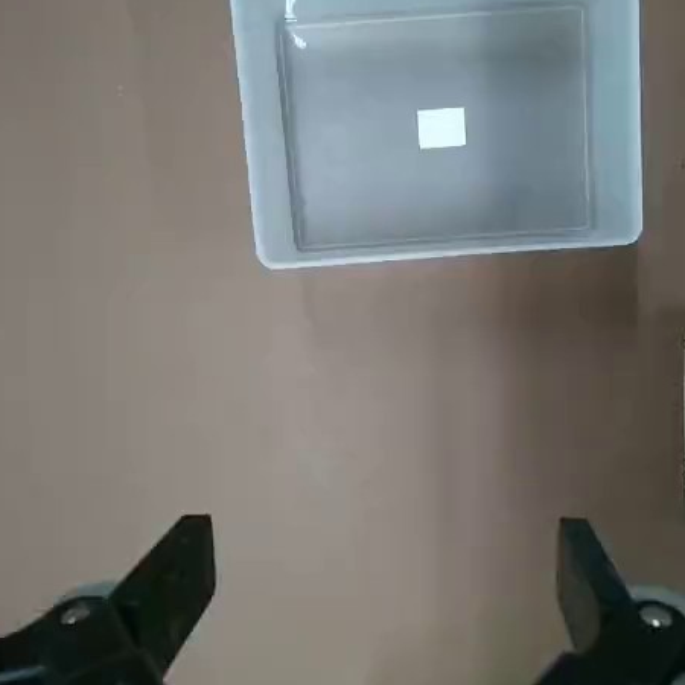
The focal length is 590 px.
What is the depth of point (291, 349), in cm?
60.5
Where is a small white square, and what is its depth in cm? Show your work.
Location: (440, 125)
Edges: (417, 129), (464, 126)
Apparent size = sqrt((464 - 417)^2 + (129 - 126)^2) = 47 px
Real size: about 4.6 cm
Distance = focal length * real size / apparent size = 590 * 4.6 / 47 = 57.7 cm
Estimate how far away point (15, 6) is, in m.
0.556
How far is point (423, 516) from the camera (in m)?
0.631
